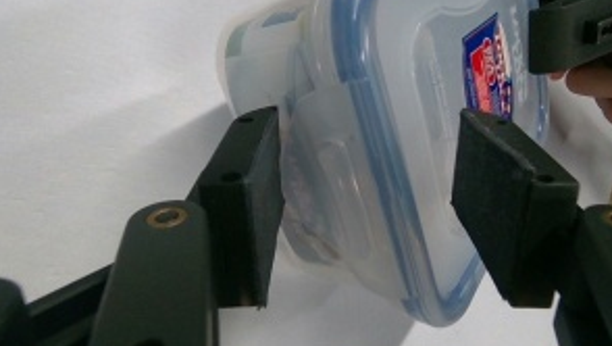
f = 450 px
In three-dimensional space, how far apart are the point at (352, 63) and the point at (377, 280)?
2 inches
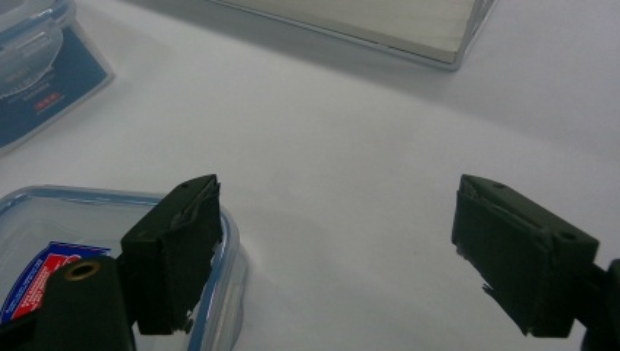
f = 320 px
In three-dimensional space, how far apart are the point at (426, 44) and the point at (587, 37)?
5 inches
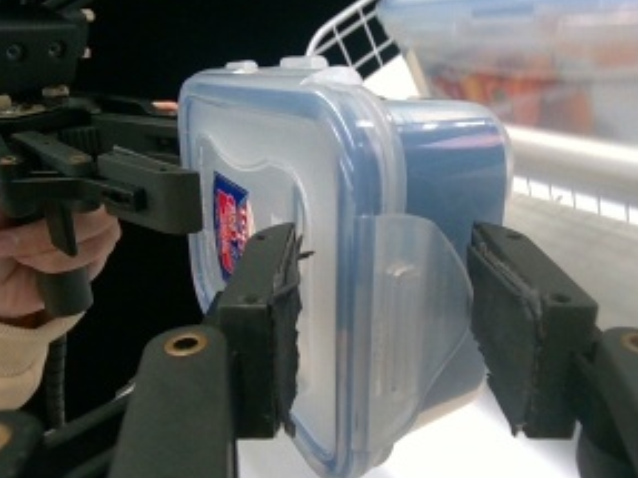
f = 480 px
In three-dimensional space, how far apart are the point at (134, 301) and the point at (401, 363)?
50 inches
